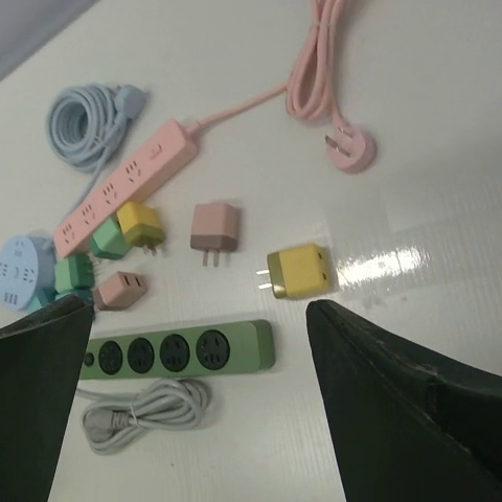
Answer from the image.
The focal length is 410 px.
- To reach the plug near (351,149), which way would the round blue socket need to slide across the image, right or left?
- Right
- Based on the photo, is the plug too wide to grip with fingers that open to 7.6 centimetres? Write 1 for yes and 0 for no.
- 0
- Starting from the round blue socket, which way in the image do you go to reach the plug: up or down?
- Up
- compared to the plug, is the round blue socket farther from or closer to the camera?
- Farther
